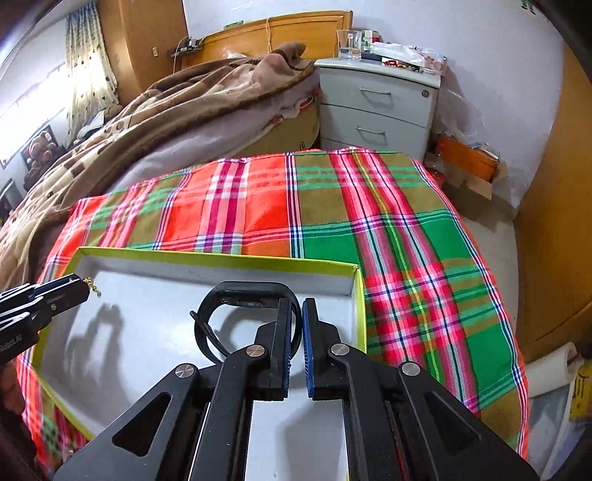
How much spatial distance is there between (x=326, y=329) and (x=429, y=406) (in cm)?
5.2

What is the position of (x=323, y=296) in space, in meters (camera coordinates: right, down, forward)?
(0.019, 0.033, 0.151)

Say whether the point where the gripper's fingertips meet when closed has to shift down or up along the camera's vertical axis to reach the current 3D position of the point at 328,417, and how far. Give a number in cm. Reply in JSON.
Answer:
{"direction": "down", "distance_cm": 5.9}

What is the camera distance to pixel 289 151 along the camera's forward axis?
28.30 inches

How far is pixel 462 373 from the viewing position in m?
0.104

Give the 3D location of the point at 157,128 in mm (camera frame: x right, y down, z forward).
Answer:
(-333, -293, 427)

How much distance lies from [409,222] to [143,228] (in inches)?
10.53

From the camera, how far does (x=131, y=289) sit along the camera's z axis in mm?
163

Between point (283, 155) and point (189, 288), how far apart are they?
18.5cm

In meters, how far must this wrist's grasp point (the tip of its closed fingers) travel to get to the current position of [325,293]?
0.029

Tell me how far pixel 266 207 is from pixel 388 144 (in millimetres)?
638

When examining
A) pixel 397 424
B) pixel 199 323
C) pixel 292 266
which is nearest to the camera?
pixel 397 424

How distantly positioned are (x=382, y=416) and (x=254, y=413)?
95mm

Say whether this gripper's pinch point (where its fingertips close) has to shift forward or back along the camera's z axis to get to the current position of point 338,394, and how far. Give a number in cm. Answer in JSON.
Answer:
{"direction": "back", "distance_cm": 6.8}

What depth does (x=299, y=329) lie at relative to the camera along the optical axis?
11.4 centimetres

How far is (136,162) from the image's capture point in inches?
15.40

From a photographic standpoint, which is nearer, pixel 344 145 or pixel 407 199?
pixel 407 199

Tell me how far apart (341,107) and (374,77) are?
166 mm

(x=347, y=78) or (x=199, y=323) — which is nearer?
(x=199, y=323)

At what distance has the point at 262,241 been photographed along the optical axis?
0.617 ft

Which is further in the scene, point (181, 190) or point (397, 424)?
point (181, 190)

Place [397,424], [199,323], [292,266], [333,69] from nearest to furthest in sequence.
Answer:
[397,424] < [199,323] < [292,266] < [333,69]

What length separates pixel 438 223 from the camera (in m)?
0.181

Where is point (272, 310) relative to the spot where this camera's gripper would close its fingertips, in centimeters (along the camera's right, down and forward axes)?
(-1.6, 0.5, 2.0)

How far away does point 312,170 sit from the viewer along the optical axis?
23.8 centimetres

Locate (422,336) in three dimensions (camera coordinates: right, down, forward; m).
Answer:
(0.085, 0.058, 0.125)

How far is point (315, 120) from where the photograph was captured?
2.398 ft
